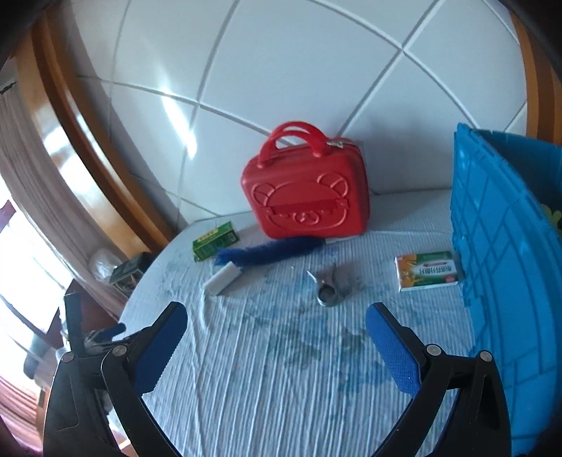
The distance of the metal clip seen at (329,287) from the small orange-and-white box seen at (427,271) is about 8.6 in.
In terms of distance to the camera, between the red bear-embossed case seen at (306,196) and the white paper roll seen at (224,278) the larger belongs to the white paper roll.
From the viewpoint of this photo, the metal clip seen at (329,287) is 17.4 in away.
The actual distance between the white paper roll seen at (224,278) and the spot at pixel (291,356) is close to 10.7 in.
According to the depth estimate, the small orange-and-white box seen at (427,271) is 14.4 in from the camera.
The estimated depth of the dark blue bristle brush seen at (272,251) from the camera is 22.5 in.
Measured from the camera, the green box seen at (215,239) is 25.8 in away.
